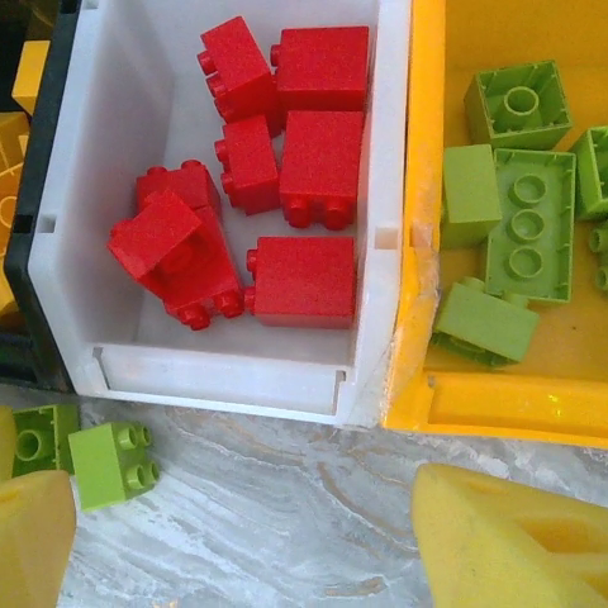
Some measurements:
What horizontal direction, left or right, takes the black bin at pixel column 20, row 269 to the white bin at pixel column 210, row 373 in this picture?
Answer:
Right
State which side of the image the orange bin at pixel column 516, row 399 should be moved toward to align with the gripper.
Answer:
Left
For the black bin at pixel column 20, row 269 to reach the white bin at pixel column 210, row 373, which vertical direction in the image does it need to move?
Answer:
Down
